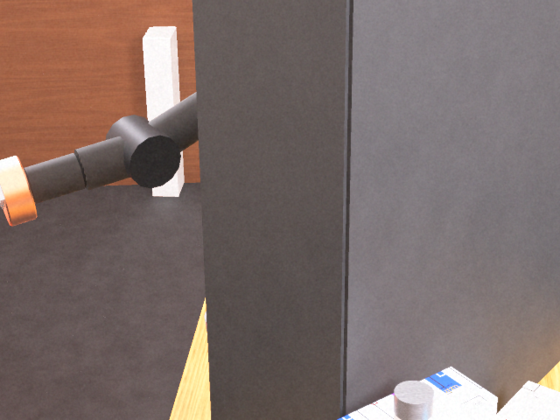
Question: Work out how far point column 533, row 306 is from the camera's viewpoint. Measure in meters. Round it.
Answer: In this image, the depth of point column 533, row 306 is roughly 1.3 m.

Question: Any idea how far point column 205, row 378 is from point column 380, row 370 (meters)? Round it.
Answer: Measured in 3D, the distance from point column 205, row 378 to point column 380, row 370 is 0.4 m.

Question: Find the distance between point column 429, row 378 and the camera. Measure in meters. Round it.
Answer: The distance from the camera to point column 429, row 378 is 1.1 m.

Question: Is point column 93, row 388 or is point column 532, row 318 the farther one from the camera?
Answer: Of point column 93, row 388 and point column 532, row 318, the one sitting further away is point column 93, row 388.

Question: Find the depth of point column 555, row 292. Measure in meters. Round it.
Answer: The z-distance from the camera to point column 555, row 292 is 1.4 m.

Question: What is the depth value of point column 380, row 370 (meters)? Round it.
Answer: The distance between the lens and point column 380, row 370 is 1.1 m.

